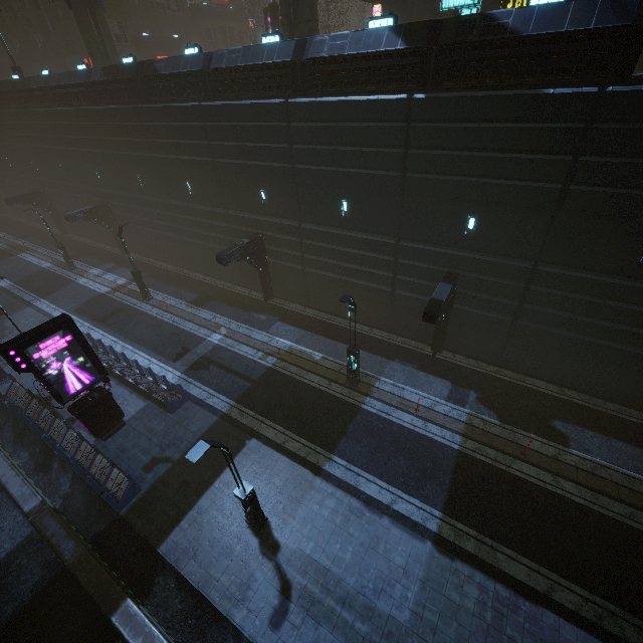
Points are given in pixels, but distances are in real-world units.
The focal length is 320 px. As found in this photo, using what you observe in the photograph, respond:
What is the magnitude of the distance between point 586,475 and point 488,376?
17.8 feet

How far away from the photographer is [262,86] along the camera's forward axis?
16.0 metres

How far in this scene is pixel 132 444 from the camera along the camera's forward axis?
14.5 m

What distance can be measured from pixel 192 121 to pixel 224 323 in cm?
1223

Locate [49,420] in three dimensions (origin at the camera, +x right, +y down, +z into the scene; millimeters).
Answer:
(-12805, 4663, 15148)

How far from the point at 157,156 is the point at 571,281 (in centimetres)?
2501

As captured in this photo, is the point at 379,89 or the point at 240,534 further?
the point at 379,89

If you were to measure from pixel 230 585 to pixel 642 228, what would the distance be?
1821 cm

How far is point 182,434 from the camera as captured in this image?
14797 mm

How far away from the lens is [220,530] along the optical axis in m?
11.5

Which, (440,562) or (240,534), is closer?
(440,562)

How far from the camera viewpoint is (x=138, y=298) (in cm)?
2464

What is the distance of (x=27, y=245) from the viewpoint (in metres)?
34.9

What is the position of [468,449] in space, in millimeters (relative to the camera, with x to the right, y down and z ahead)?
(6134, 5338, 13398)

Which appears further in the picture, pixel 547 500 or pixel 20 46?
pixel 20 46

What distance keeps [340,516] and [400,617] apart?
10.5 feet

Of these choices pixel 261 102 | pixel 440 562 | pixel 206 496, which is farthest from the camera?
pixel 261 102

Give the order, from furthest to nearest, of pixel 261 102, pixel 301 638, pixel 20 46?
pixel 20 46 → pixel 261 102 → pixel 301 638

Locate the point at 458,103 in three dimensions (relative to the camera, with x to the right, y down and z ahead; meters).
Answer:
(5.01, -7.94, 11.74)

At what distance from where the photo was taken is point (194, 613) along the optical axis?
1027cm

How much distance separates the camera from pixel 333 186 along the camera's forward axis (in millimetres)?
16438

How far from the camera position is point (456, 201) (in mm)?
13758

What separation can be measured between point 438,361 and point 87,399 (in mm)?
16887
